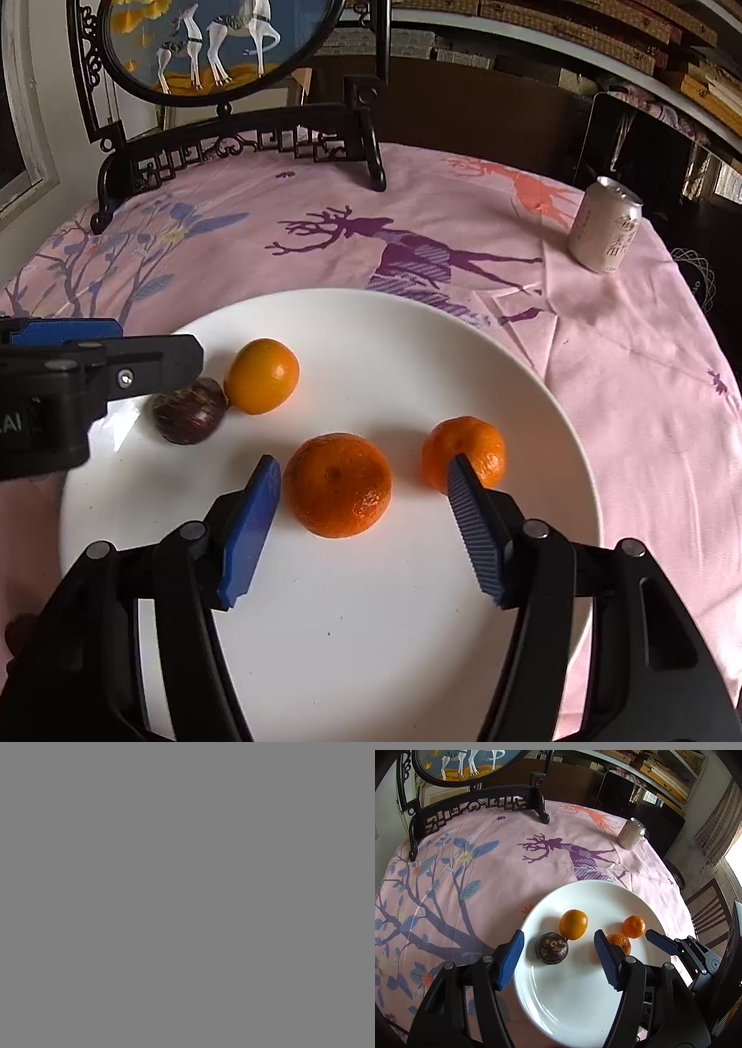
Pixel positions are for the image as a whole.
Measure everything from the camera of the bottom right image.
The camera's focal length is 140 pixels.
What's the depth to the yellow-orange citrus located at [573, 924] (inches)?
approximately 6.6 inches

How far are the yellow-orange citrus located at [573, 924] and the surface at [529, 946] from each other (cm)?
approximately 5.9 centimeters

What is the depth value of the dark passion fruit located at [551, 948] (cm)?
approximately 15.4 centimeters

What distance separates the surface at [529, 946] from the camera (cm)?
approximately 15.8 centimeters

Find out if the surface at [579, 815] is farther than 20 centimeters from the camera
yes

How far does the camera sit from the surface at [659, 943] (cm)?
approximately 14.5 centimeters

